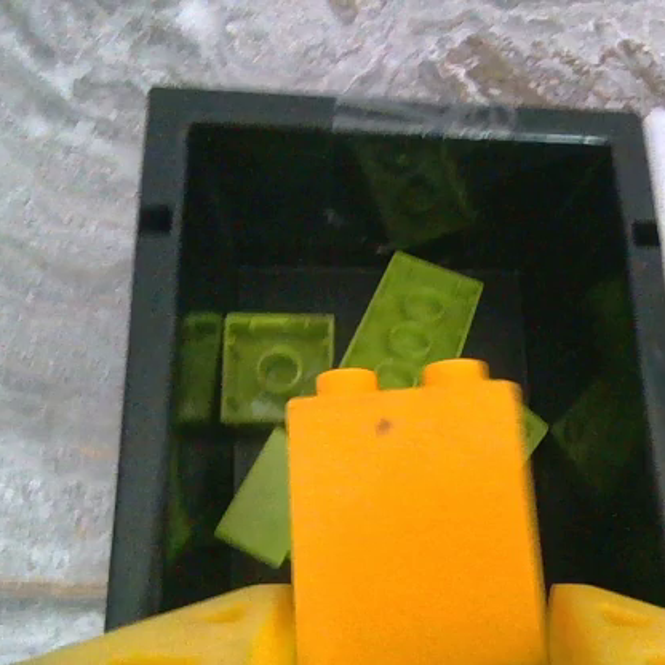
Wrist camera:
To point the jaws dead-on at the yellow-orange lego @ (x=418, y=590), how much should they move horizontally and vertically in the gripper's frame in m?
left: 0.001 meters / up: 0.009 meters

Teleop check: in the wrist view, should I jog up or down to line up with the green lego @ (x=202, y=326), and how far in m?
up: 0.018 meters

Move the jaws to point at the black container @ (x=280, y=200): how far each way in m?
left: 0.039 meters / up: 0.043 meters

